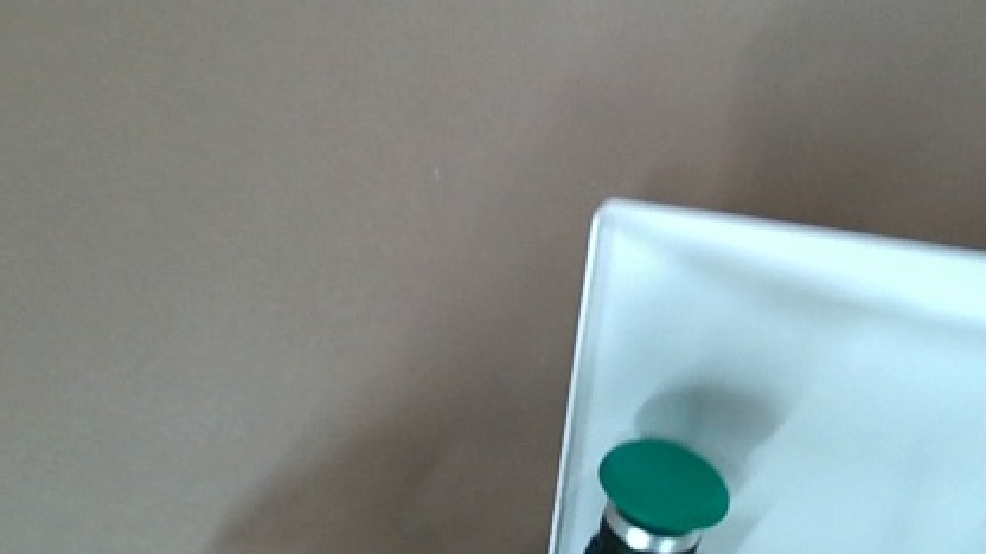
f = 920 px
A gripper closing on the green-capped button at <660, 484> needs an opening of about 0.04 m.
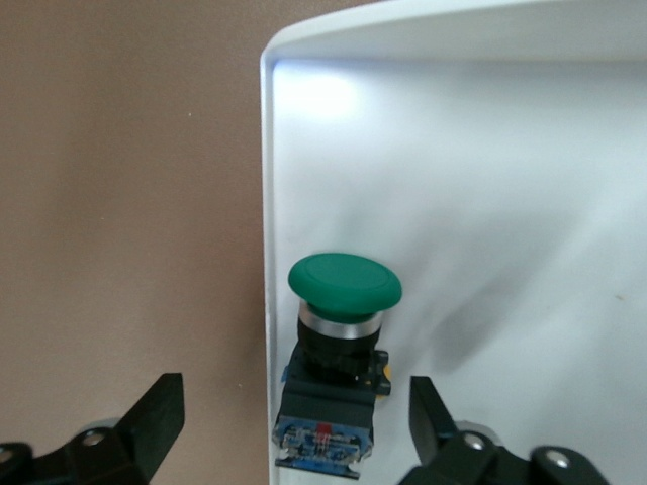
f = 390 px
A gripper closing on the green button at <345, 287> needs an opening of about 0.05 m.
